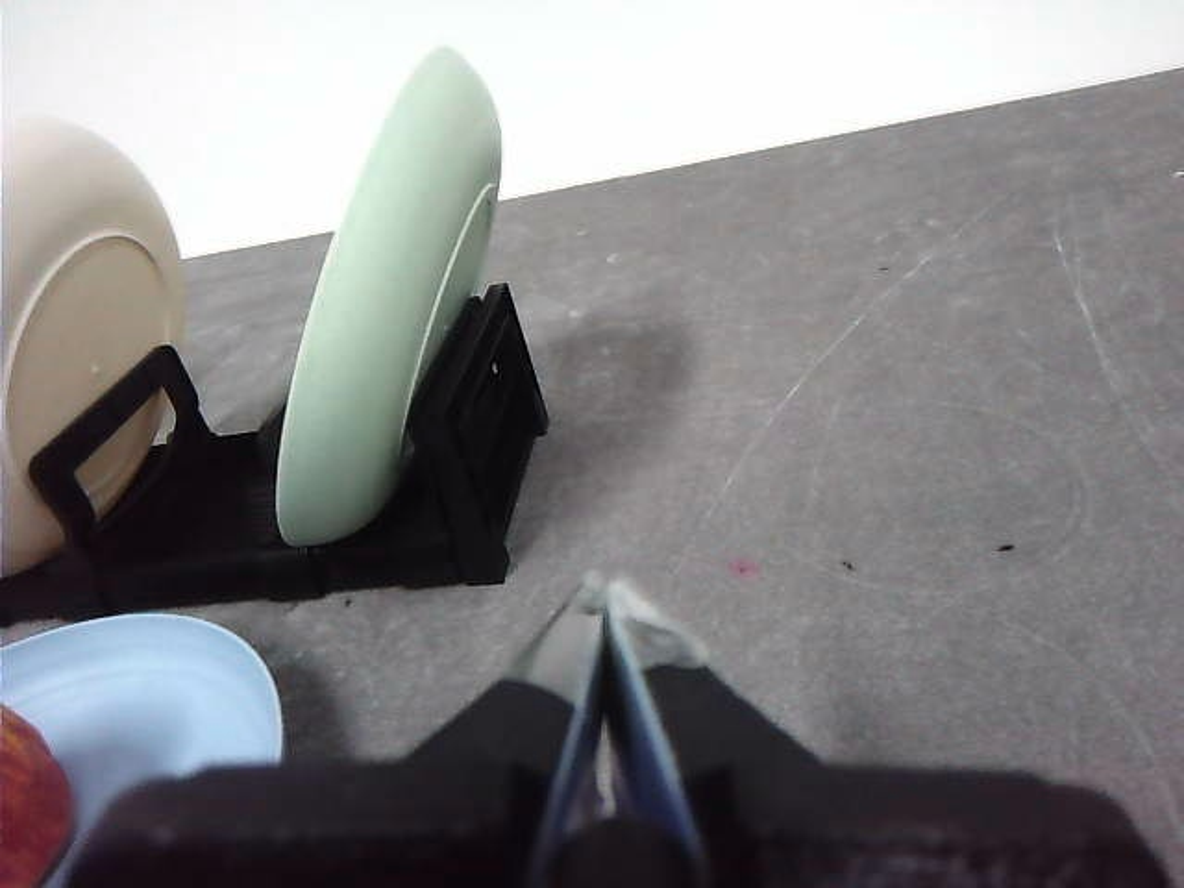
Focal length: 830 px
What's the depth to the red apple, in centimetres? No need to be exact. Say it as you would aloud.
twenty-five centimetres
